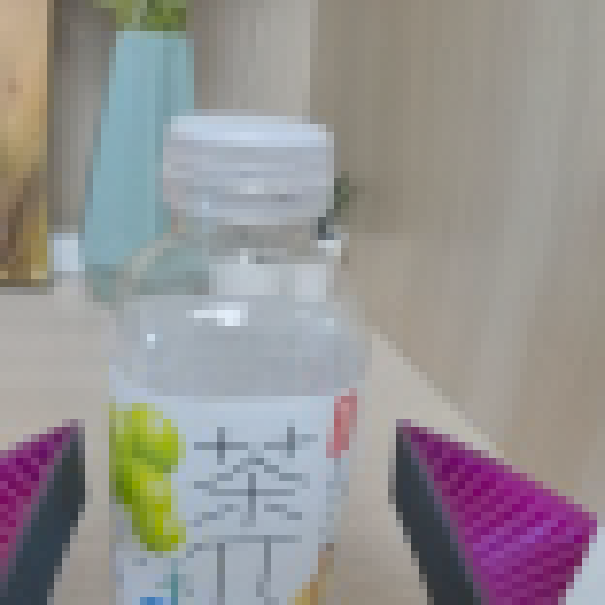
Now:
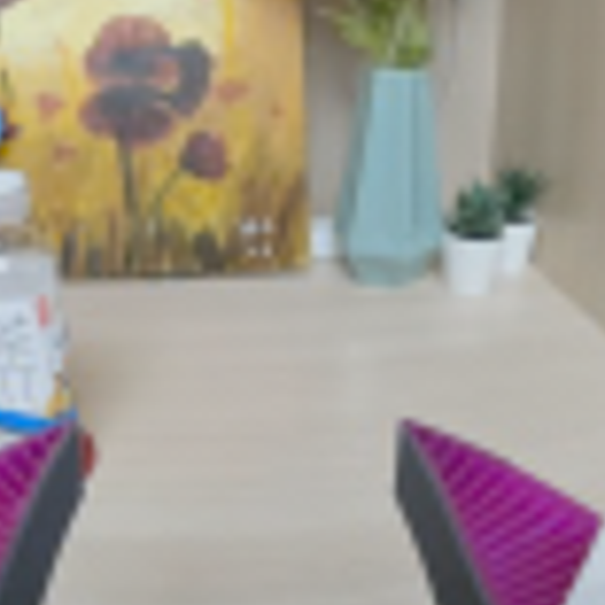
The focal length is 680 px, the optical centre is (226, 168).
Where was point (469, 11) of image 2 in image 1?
out of view
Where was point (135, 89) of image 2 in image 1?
out of view
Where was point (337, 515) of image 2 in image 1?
out of view
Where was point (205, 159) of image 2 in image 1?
out of view
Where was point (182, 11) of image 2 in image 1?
out of view
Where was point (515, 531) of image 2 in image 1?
on the gripper
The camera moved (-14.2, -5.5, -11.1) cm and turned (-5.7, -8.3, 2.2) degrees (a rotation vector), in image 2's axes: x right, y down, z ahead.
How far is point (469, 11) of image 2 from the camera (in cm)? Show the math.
Match in image 1: out of view, so can't triangulate
Depth ≈ 70.7 cm
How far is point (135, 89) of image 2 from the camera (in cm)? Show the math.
Match in image 1: out of view, so can't triangulate
Depth ≈ 62.2 cm
